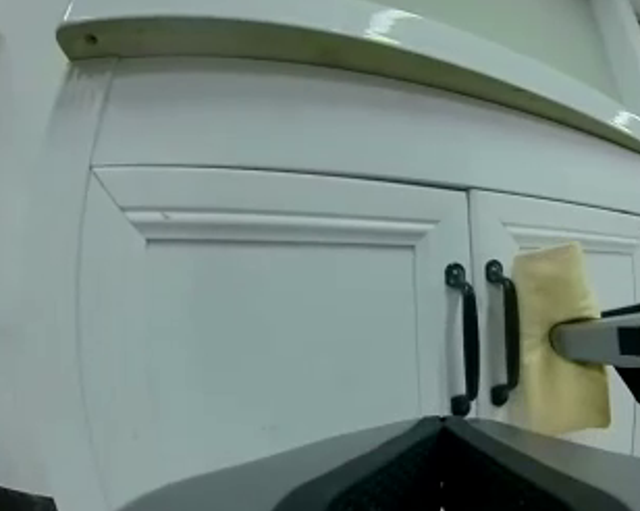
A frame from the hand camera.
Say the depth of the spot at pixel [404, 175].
It's 236 millimetres away.
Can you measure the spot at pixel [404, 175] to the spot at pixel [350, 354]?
I get 142 millimetres.
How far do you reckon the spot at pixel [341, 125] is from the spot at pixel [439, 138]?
Around 83 millimetres, point to point.
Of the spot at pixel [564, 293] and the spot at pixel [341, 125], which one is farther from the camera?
The spot at pixel [341, 125] is further away.
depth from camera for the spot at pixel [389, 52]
Somewhere near 221 millimetres.
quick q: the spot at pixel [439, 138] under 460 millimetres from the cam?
yes
